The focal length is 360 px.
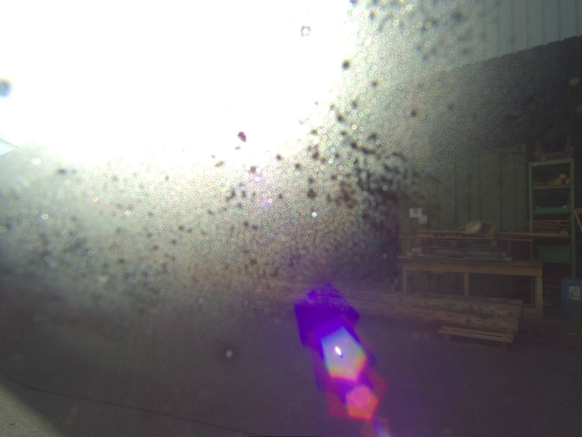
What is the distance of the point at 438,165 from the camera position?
7.76 m

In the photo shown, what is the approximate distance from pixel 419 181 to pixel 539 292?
3126mm

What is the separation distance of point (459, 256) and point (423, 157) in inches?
121

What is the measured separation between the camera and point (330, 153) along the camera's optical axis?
1637cm

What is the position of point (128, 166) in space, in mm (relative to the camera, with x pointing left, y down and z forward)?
(9316, -2851, 20292)

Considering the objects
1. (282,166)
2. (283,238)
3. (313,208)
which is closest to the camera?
(283,238)

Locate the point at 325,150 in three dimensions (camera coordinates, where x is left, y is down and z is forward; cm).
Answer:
(-138, -260, 1429)

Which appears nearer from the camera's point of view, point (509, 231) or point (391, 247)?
point (509, 231)

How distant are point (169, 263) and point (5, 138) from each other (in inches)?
405

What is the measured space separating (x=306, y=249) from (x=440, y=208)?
3.39 metres

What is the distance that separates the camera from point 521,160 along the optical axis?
6877 mm

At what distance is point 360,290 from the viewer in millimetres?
8521

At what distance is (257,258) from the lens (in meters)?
10.5

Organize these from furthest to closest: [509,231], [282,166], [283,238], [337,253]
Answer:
1. [282,166]
2. [337,253]
3. [283,238]
4. [509,231]

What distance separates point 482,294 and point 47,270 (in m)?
14.8

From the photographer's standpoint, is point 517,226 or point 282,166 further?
point 282,166

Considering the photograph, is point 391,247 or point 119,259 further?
point 119,259

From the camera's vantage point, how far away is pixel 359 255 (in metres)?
9.87

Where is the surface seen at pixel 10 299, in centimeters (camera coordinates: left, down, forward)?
(622, 173, 773)

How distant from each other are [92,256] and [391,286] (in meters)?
13.8

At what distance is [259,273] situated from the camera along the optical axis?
412 inches

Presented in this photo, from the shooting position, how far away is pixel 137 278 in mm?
10977

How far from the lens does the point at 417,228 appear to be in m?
8.01
